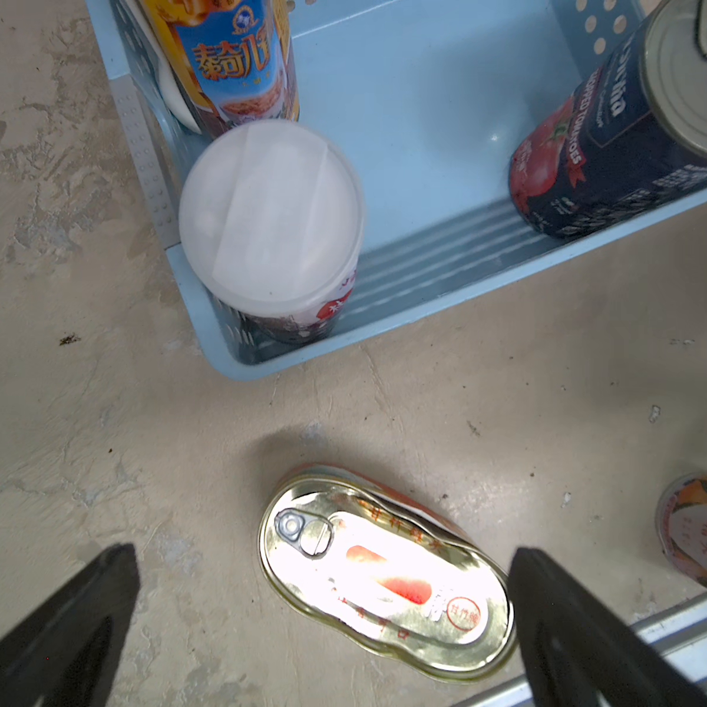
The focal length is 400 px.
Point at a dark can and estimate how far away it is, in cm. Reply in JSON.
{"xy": [697, 96], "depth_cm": 15.4}
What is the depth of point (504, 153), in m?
0.27
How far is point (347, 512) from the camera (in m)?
0.21
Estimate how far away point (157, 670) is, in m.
0.24
